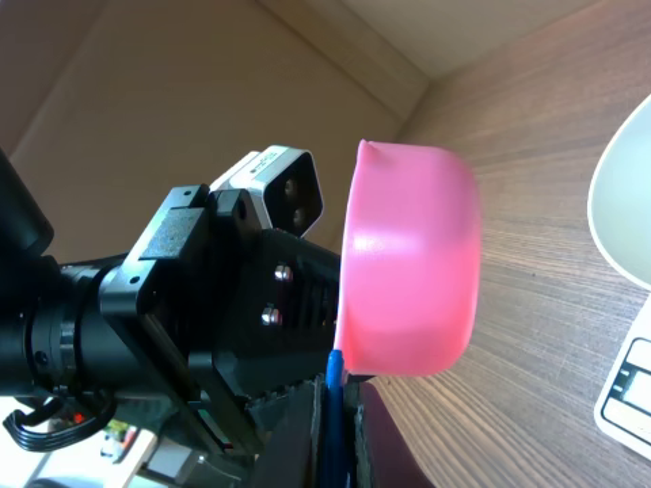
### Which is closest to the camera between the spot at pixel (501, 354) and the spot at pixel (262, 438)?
The spot at pixel (262, 438), it seems.

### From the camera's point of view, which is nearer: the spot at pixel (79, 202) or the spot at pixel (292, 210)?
The spot at pixel (292, 210).

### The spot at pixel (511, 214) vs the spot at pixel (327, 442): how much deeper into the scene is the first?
Depth difference is 393 mm.

